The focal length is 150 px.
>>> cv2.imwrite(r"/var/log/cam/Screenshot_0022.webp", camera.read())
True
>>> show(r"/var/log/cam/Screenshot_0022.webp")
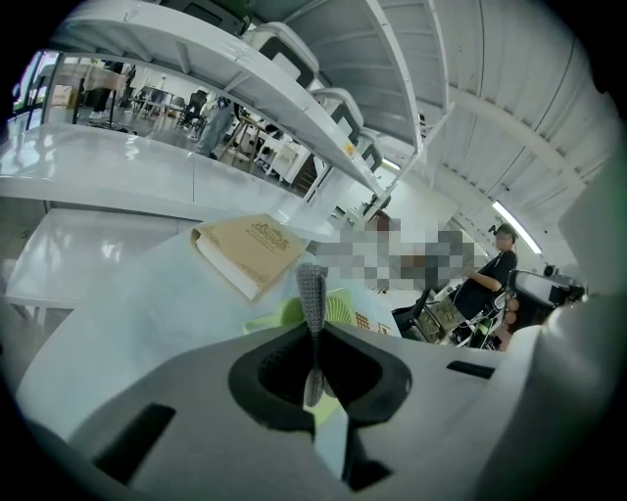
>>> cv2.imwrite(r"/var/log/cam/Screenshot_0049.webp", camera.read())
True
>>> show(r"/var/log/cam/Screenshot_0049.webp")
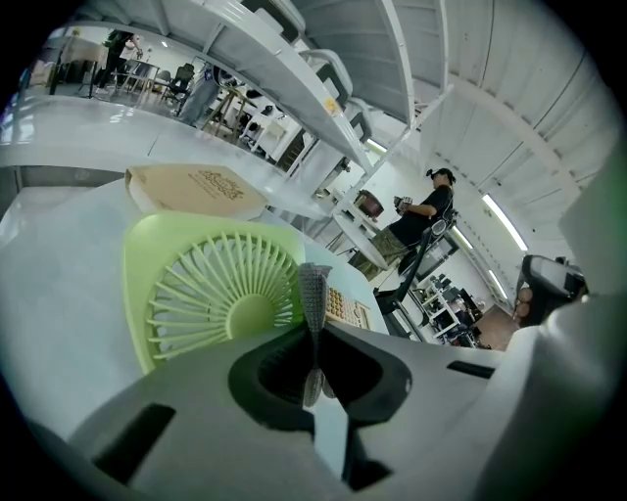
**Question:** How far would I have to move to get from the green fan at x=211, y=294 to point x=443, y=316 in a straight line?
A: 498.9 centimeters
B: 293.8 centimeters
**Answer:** A

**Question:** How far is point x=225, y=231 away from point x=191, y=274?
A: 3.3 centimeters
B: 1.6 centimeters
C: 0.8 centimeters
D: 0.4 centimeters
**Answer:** A

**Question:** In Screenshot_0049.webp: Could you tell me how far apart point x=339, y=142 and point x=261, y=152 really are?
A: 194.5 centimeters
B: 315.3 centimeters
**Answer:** B

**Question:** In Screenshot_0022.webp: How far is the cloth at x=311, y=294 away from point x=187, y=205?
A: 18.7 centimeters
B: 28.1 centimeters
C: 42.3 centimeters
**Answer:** C

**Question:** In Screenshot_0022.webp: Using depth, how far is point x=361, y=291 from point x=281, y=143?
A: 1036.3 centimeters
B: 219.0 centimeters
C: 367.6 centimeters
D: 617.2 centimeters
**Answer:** C

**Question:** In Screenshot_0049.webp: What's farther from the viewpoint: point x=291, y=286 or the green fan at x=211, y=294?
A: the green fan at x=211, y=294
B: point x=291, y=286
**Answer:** B

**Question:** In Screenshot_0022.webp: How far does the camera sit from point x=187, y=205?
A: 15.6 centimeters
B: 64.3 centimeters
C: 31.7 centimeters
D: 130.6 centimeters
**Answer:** C

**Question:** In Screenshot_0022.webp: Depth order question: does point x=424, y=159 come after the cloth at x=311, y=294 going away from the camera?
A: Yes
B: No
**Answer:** A

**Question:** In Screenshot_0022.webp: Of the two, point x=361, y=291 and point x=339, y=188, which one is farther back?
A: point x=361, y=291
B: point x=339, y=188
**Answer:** B

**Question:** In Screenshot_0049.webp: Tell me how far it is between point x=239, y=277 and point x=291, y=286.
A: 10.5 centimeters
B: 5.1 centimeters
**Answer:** B

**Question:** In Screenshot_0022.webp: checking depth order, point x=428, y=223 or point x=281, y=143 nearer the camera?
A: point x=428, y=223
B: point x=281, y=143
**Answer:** B

